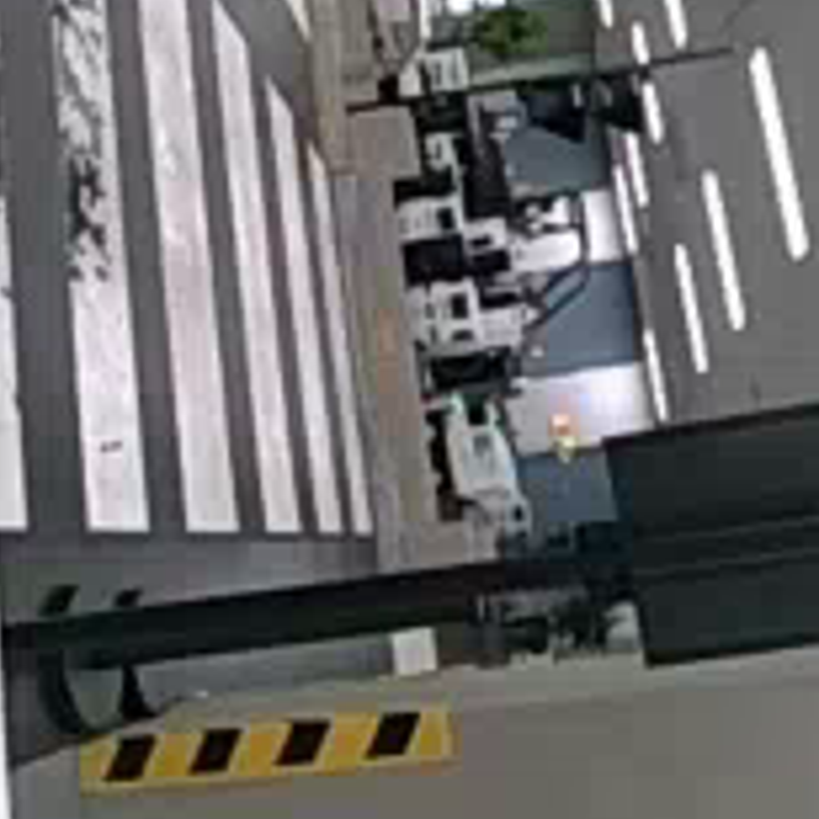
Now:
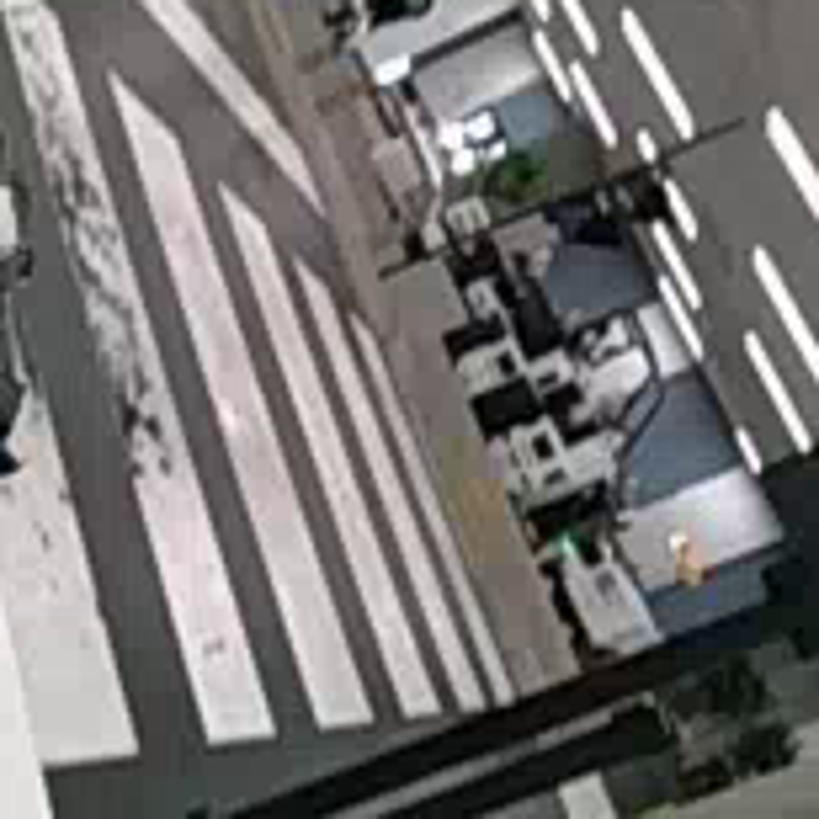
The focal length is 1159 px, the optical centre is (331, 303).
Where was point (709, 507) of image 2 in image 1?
[598, 393]
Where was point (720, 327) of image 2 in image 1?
[657, 234]
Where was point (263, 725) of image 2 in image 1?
[139, 521]
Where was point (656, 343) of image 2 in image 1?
[594, 229]
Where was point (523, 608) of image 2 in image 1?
[400, 450]
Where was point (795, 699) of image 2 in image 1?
hidden
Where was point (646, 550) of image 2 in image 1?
[530, 419]
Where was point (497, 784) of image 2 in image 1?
[327, 623]
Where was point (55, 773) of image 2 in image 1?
out of view
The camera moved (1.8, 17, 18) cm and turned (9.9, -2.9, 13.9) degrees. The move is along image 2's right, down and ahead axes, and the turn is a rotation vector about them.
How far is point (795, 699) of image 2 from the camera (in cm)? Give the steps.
In image 1: hidden, so can't triangulate
Estimated depth ~ 1054.5 cm
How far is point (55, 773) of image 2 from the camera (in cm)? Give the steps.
In image 1: out of view, so can't triangulate
Estimated depth ~ 185.6 cm
